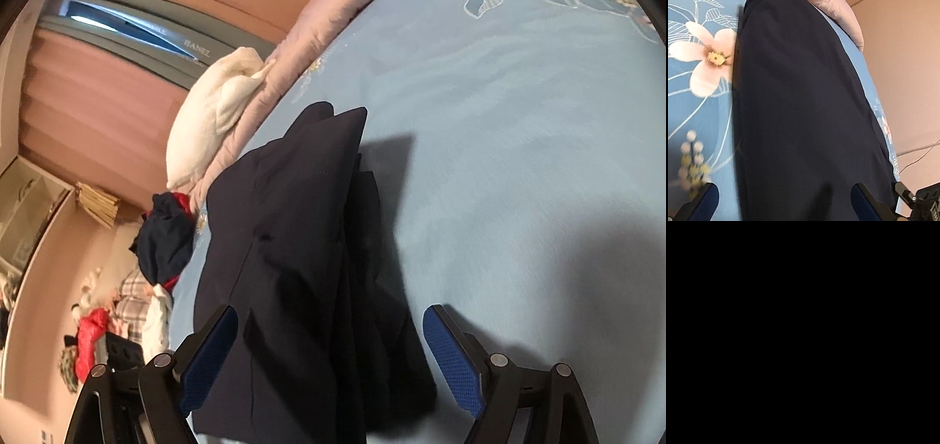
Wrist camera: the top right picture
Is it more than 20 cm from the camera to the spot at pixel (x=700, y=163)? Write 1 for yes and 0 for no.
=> 0
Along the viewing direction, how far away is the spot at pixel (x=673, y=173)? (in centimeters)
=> It's about 8 cm away.
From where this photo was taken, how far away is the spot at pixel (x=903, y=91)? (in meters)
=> Estimated at 0.90 m.
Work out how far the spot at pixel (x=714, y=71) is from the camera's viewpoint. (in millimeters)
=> Somewhere near 135 mm.
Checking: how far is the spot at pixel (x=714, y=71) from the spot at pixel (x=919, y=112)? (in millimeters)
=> Straight line: 986 mm.
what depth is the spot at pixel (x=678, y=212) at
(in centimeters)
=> Close to 6 cm.
